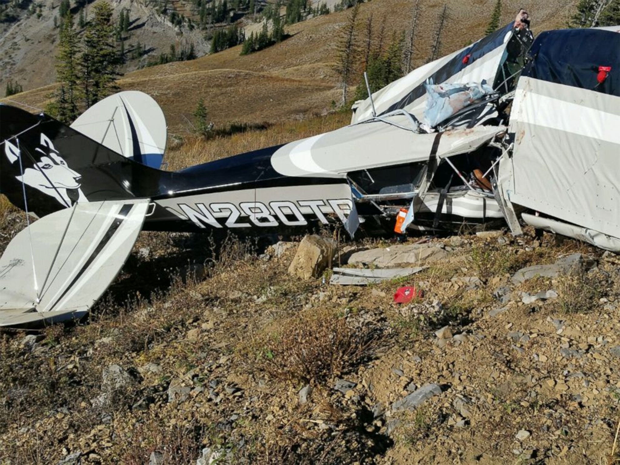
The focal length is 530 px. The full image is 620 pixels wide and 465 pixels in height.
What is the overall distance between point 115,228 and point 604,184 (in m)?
5.81

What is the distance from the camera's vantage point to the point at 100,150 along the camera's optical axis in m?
7.43

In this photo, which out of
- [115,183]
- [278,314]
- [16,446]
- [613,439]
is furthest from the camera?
[115,183]

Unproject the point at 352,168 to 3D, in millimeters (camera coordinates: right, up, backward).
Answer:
(566, 847, -7066)

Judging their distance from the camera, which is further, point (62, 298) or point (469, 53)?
point (469, 53)

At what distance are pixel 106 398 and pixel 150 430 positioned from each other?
78cm

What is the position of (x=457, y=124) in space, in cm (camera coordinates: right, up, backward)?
(187, 136, -672)

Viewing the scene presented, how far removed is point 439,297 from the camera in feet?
17.9

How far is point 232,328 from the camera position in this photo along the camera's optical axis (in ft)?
18.2

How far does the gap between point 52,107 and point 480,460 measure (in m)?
46.3

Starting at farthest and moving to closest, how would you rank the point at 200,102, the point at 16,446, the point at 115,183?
the point at 200,102 > the point at 115,183 > the point at 16,446

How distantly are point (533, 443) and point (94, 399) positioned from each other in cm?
352

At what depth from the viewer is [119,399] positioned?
444 centimetres

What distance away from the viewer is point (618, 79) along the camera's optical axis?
5496 millimetres

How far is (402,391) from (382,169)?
3.65 m

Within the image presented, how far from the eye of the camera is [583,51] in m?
5.96

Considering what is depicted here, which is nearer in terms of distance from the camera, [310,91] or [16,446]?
[16,446]

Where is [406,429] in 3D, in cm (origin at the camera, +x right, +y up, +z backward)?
(66, -134, -361)

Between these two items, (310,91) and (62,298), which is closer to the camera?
(62,298)

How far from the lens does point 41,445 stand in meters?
4.00

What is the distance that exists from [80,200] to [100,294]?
1.92m

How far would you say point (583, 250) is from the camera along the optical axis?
6.06 m

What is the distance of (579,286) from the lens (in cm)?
473
